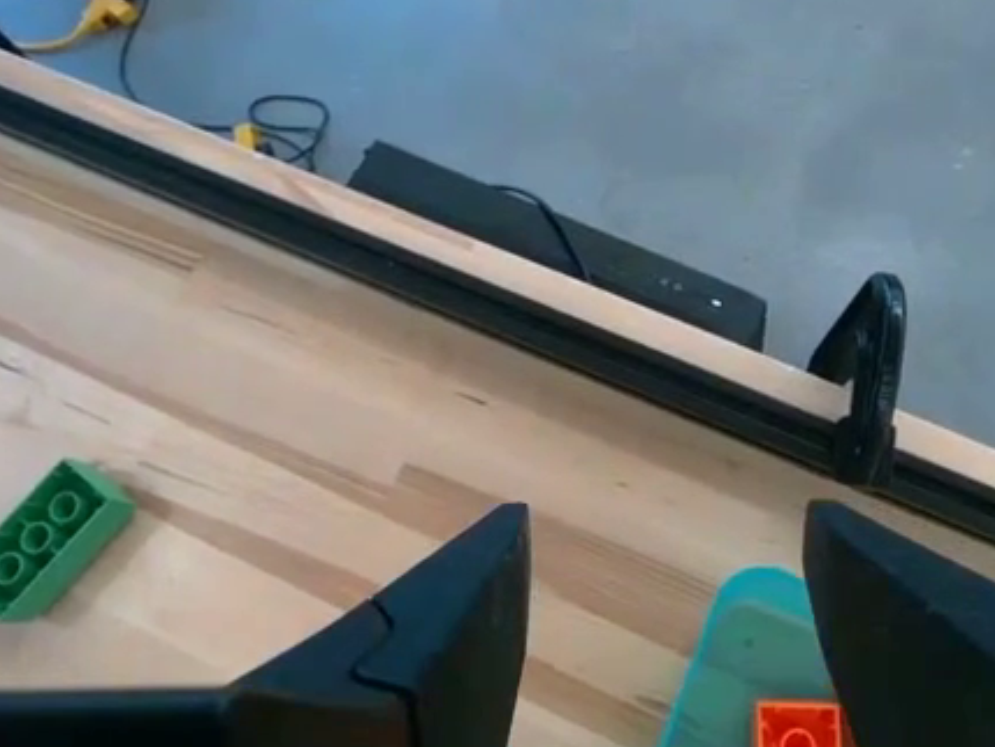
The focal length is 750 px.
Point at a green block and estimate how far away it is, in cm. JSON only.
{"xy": [26, 562], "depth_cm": 32.0}
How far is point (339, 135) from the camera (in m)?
1.41
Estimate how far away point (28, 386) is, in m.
0.36
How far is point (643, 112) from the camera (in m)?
1.42
